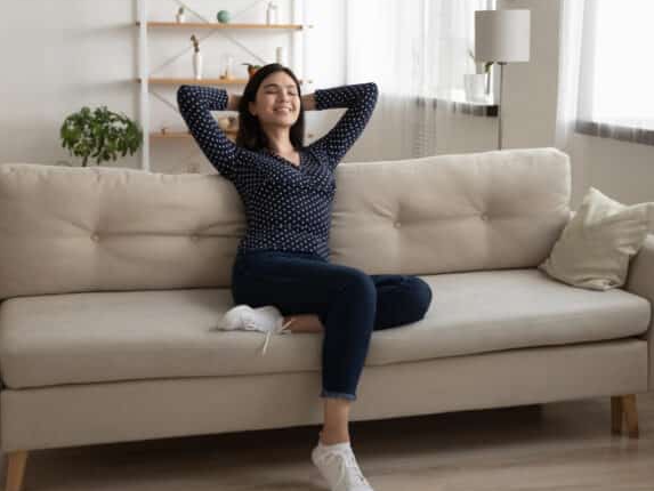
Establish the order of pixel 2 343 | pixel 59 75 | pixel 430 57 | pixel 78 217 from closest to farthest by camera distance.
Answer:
pixel 2 343
pixel 78 217
pixel 430 57
pixel 59 75

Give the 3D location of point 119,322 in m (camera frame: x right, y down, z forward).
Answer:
(-0.54, 0.20, 2.72)

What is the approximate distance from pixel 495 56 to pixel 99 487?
7.55 feet

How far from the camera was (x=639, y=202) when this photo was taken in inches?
159

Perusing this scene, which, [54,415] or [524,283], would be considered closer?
[54,415]

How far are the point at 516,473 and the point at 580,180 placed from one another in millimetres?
1907

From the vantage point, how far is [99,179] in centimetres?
311

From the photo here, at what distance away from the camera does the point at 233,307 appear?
9.42 feet

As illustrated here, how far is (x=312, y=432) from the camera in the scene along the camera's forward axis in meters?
3.12

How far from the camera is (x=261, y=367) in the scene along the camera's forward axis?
2709 mm

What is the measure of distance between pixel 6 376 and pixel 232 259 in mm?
815

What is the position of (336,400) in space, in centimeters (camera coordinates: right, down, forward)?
(2, 40, 266)

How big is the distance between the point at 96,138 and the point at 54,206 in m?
4.14

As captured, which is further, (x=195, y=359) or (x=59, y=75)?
(x=59, y=75)

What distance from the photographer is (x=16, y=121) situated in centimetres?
735

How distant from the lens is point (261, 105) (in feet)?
10.6

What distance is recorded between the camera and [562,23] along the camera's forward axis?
4464mm

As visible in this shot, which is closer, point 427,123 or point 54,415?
point 54,415

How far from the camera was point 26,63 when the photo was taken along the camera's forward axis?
7.31 meters

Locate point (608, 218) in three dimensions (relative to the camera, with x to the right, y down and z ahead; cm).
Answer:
(88, -8, 318)

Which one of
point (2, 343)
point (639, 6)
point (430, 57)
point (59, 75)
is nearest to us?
point (2, 343)

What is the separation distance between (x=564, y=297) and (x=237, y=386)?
100 cm

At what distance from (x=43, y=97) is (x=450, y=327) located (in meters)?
5.28
